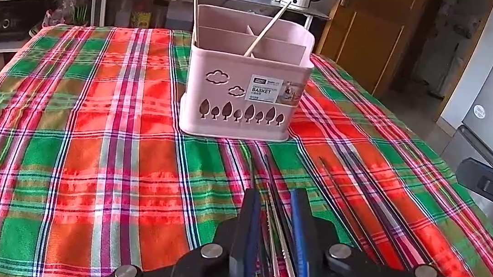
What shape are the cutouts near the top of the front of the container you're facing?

Cloud-shaped.

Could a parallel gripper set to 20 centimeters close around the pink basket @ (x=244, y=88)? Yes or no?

Yes.

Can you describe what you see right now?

A pink plastic basket with divided compartments stands on a table covered by a colorful plaid cloth, with several thin sticks lying in front of it and your gripper at the bottom of the view.

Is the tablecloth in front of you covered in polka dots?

No, it's plaid.

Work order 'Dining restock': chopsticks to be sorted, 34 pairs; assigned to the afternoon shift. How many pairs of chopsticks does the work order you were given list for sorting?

The work order lists 34 pairs of chopsticks.

